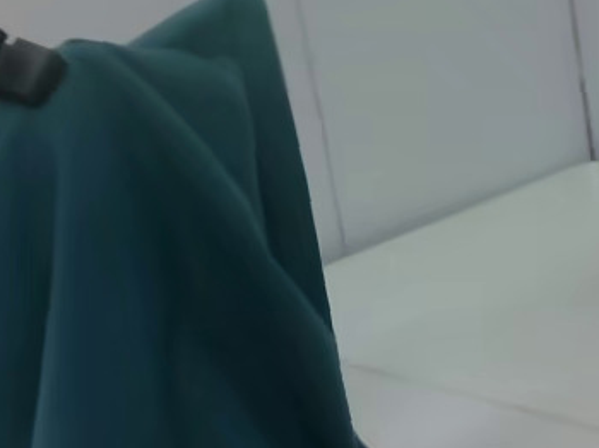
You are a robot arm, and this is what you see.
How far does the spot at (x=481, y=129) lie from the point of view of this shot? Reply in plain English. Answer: The spot at (x=481, y=129) has a depth from the camera of 122.3 cm.
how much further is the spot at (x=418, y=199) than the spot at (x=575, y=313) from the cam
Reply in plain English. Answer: Subtracting the depth of the spot at (x=575, y=313) from that of the spot at (x=418, y=199) gives 40.6 cm.
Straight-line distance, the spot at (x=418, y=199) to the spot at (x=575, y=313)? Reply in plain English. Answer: The distance of the spot at (x=418, y=199) from the spot at (x=575, y=313) is about 42.2 cm.
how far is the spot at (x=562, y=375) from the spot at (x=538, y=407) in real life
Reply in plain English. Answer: The actual distance between the spot at (x=538, y=407) and the spot at (x=562, y=375) is close to 4.8 cm.
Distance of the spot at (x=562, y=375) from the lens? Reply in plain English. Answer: Relative to the camera, the spot at (x=562, y=375) sits at a depth of 66.2 cm.
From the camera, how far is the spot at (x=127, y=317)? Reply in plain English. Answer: Relative to the camera, the spot at (x=127, y=317) sits at a depth of 42.9 cm.
